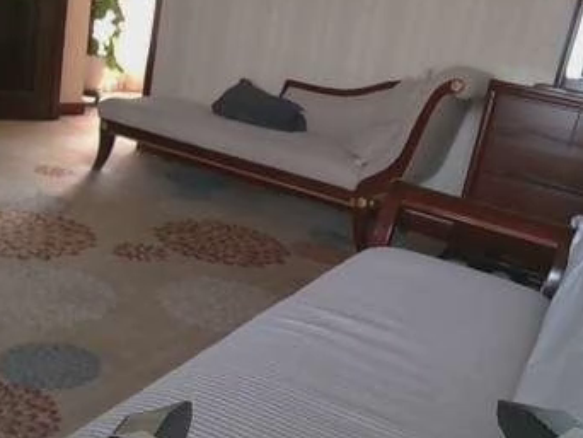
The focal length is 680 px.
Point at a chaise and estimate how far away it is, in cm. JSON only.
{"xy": [369, 137], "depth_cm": 301.5}
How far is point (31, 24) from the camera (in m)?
3.968
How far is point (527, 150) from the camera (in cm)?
285.7
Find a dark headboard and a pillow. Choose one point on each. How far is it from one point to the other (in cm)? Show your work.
Dark headboard: at (558, 154), depth ≈ 280.9 cm
Pillow: at (244, 103), depth ≈ 341.1 cm
Offset across the image ≈ 141.0 cm
Depth offset = 341.1 - 280.9 = 60.2 cm
Total distance = √(offset across the image² + depth offset²) = √(141.0² + 60.2²) = 153.3 cm
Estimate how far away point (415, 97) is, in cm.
283.4
